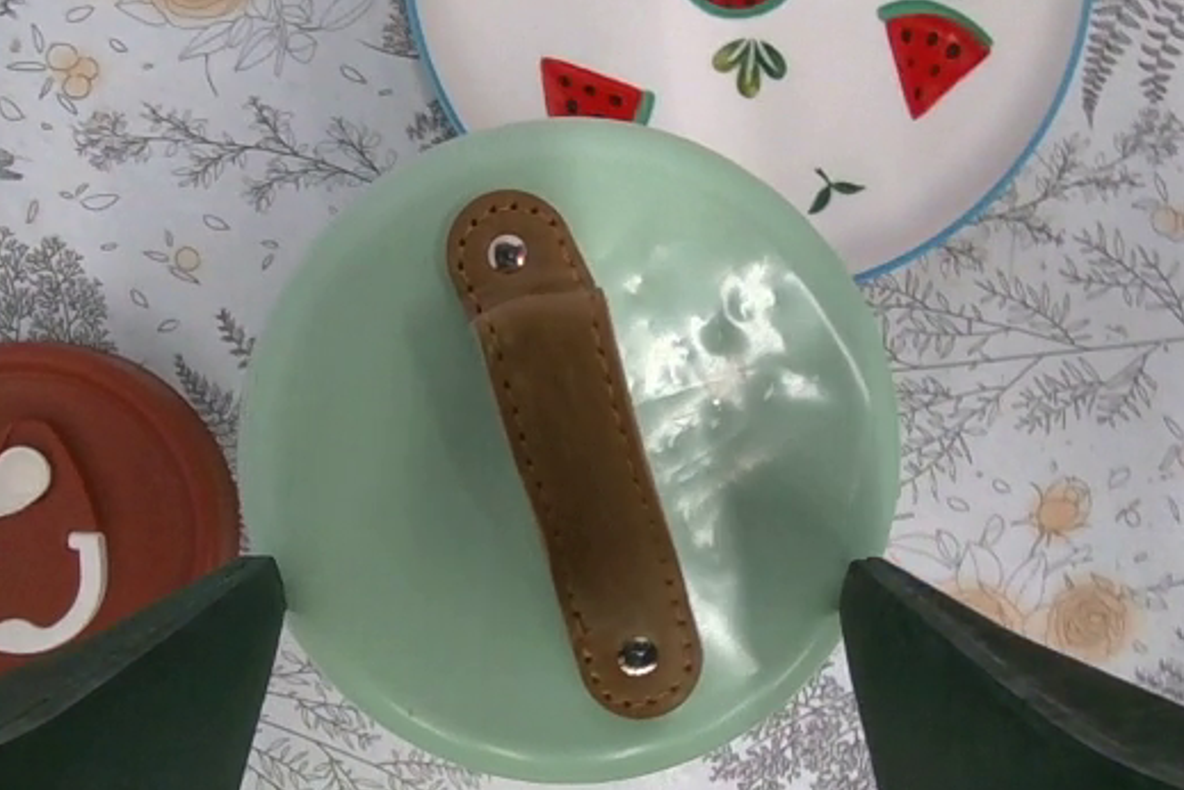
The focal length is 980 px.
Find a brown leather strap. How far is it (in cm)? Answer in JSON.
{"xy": [576, 448], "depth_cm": 13.5}
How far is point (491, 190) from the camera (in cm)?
14.5
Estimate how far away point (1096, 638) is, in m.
0.32
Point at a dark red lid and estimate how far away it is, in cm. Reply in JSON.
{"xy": [28, 519], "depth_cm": 28.4}
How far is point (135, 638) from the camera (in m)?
0.11
